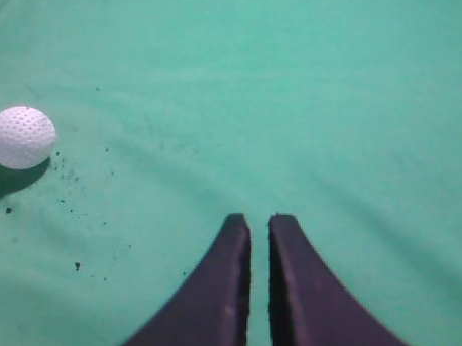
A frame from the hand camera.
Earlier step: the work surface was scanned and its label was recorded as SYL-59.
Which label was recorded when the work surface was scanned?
SYL-59
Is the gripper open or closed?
Nearly closed, with a narrow gap.
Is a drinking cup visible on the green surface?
No, there is no drinking cup visible on the green surface.
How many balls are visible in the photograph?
There is one ball visible in the photograph.
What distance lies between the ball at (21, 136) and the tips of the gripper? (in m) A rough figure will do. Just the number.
0.22
